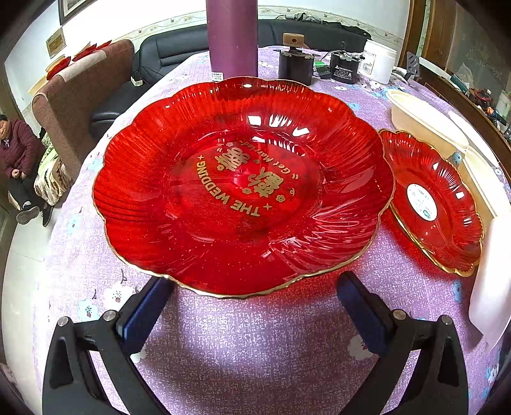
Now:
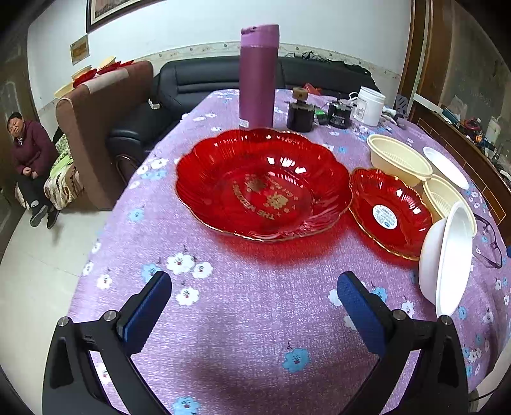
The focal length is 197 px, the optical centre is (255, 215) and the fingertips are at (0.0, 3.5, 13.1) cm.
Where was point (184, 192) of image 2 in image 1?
[115, 183]
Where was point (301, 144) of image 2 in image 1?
[299, 93]
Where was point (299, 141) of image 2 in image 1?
[296, 89]
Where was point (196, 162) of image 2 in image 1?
[139, 135]
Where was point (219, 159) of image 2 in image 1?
[176, 125]
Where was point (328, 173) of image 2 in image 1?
[345, 133]
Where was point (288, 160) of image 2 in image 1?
[282, 117]
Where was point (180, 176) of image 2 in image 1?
[111, 160]
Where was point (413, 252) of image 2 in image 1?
[459, 256]
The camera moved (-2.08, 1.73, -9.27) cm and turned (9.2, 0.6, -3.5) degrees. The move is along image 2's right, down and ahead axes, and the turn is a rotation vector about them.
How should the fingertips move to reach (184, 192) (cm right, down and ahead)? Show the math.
Same point in image 1: (115, 183)
Lens distortion: too large to triangulate
Depth ~ 20.0 cm
Right of the camera ~ -7.5 cm
Down from the camera ~ -2.5 cm
From the fingertips = (right, down, depth) - fingertips = (-7.5, -2.5, 20.0) - (0.0, 3.5, 13.1) = (-7.5, -6.0, 6.9) cm
Would closing now pinch that exact spot? no
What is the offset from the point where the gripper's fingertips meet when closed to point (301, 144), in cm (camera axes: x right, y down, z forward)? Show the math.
Same point in image 1: (299, 93)
Lens distortion: too large to triangulate
Depth ~ 26.4 cm
Right of the camera ~ 6.6 cm
Down from the camera ~ -10.1 cm
From the fingertips = (right, down, depth) - fingertips = (6.6, -10.1, 26.4) - (0.0, 3.5, 13.1) = (6.6, -13.6, 13.3) cm
Would closing now pinch that exact spot? no
